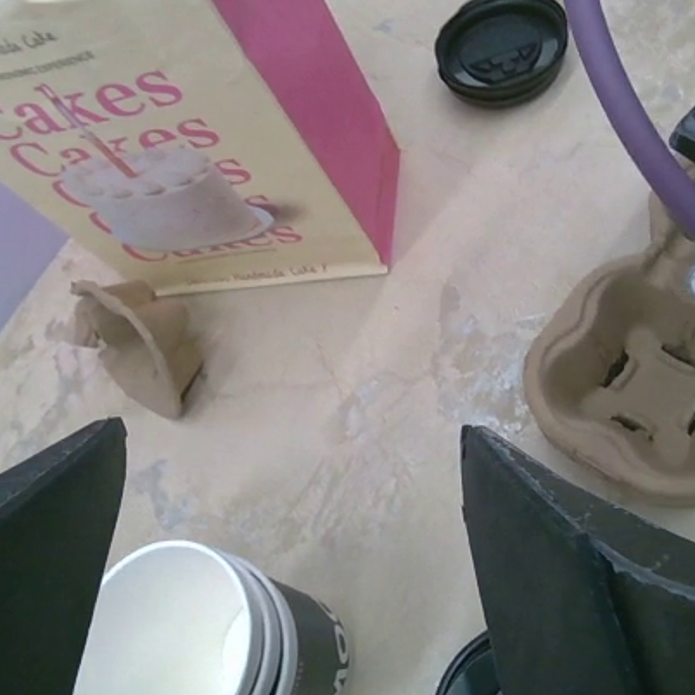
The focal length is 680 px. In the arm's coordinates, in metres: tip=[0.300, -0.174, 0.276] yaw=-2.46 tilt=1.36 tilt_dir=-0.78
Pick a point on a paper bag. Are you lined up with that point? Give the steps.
Paper bag: pixel (140, 66)
Spot straight below the gripper: (526, 584)
Error right in the picture: about -0.102 m
Error up in the picture: about 0.204 m
Picture right, in the arm's axes = (cos(yaw), sin(yaw)) = (cos(-2.46), sin(-2.46)) = (-0.777, -0.630)
Picture up, in the arm's axes = (-sin(yaw), cos(yaw)) = (0.630, -0.777)
Move = error right * picture right + error up * picture up = -0.102 * (-0.777, -0.630) + 0.204 * (0.630, -0.777) = (0.208, -0.094) m
New position = tip + move = (0.300, -0.174) + (0.208, -0.094) = (0.508, -0.268) m
Distance to move = sqrt(0.208^2 + (-0.094)^2) = 0.228 m
Lined up (within 0.02 m)? 0.228 >= 0.02, so no
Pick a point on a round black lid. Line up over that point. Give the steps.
Round black lid: pixel (502, 45)
Spot straight below the gripper: (526, 584)
Error right in the picture: about 0.040 m (measured parallel to the ground, though from here the point appears left of the landing spot)
Error up in the picture: about 0.363 m
Picture right, in the arm's axes = (cos(yaw), sin(yaw)) = (cos(-2.46), sin(-2.46)) = (-0.777, -0.630)
Picture up, in the arm's axes = (-sin(yaw), cos(yaw)) = (0.630, -0.777)
Move = error right * picture right + error up * picture up = 0.040 * (-0.777, -0.630) + 0.363 * (0.630, -0.777) = (0.198, -0.307) m
New position = tip + move = (0.300, -0.174) + (0.198, -0.307) = (0.498, -0.481) m
Distance to move = sqrt(0.198^2 + (-0.307)^2) = 0.365 m
Lined up already (within 0.02 m)? 0.365 >= 0.02, so no
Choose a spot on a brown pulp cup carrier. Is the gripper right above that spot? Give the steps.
Brown pulp cup carrier: pixel (649, 389)
Spot straight below the gripper: (526, 584)
Error right in the picture: about 0.079 m
Error up in the picture: about 0.085 m
Picture right, in the arm's axes = (cos(yaw), sin(yaw)) = (cos(-2.46), sin(-2.46)) = (-0.777, -0.630)
Picture up, in the arm's axes = (-sin(yaw), cos(yaw)) = (0.630, -0.777)
Move = error right * picture right + error up * picture up = 0.079 * (-0.777, -0.630) + 0.085 * (0.630, -0.777) = (-0.008, -0.116) m
New position = tip + move = (0.300, -0.174) + (-0.008, -0.116) = (0.292, -0.290) m
Distance to move = sqrt((-0.008)^2 + (-0.116)^2) = 0.116 m
Lined up (within 0.02 m)? 0.116 >= 0.02, so no
